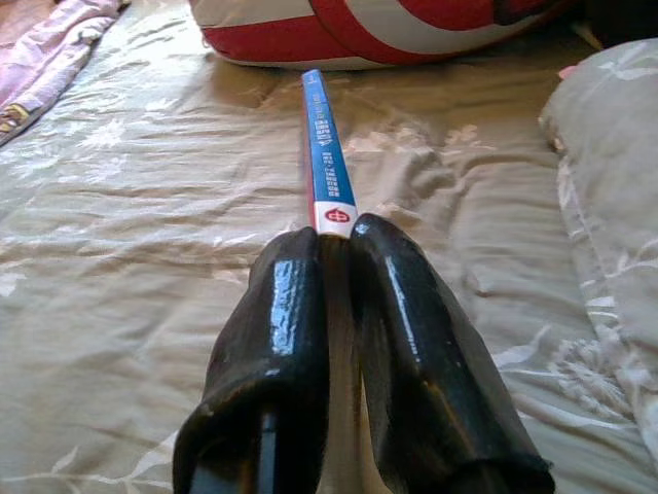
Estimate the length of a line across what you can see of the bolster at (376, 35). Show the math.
Physical span ≈ 51.2 cm
Endpoints: (203, 35), (513, 35)
Span in pixels = 513 - 203 = 310 px
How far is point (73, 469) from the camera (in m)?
0.307
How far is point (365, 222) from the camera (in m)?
0.087
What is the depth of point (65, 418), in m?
0.334
